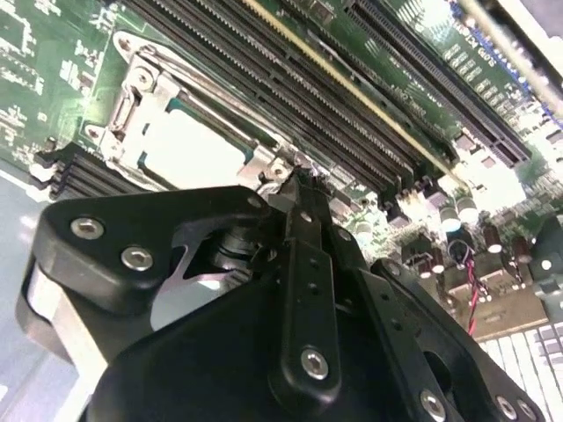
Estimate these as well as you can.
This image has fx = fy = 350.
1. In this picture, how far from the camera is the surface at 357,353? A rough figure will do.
0.08m.
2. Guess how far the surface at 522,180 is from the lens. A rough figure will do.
0.15m.
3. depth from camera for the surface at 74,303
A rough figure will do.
0.07m.
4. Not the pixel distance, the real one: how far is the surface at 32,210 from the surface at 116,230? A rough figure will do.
0.17m.
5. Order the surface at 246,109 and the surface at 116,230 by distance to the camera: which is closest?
The surface at 116,230.
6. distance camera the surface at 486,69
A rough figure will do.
0.12m.
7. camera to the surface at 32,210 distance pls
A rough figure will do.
0.20m.
